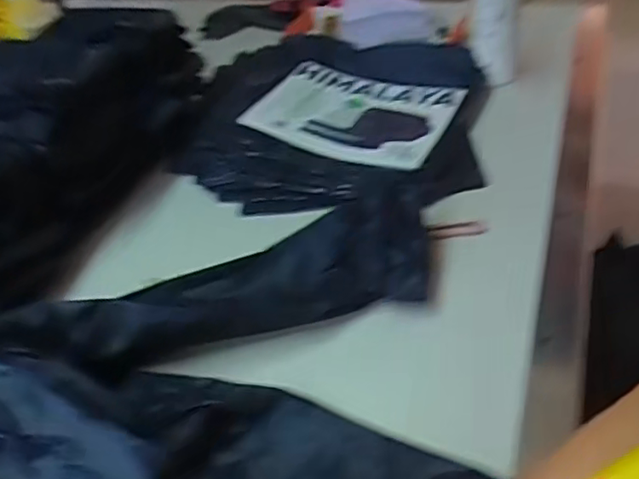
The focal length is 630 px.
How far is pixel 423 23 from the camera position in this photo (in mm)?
1257

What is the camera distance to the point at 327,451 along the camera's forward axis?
0.579m

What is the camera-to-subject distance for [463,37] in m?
1.228

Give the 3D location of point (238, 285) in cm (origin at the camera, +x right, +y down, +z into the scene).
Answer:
(-9.2, 5.2, 72.5)

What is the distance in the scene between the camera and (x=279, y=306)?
0.705 metres

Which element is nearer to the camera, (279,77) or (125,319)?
(125,319)

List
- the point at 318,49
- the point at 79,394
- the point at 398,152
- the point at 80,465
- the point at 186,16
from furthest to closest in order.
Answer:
the point at 186,16 → the point at 318,49 → the point at 398,152 → the point at 79,394 → the point at 80,465

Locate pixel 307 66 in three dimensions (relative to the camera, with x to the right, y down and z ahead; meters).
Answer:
(-0.020, -0.306, 1.121)

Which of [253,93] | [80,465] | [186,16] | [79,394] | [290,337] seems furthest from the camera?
[186,16]

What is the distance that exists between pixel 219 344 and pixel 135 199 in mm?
323

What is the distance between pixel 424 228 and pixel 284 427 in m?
0.324

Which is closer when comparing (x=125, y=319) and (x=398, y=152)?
(x=125, y=319)

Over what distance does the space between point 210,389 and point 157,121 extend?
46.1 cm

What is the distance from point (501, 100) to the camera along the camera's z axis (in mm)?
1000

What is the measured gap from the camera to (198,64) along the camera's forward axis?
1.048 m

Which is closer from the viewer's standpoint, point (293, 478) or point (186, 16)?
point (293, 478)

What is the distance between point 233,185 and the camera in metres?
0.909

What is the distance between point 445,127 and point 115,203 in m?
0.497

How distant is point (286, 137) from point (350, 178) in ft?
0.425

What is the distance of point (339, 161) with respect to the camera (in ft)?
3.018

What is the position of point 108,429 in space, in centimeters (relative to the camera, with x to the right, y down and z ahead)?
(-17.9, 16.2, 54.0)

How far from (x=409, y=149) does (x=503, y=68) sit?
310 mm

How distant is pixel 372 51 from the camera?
3.916 ft
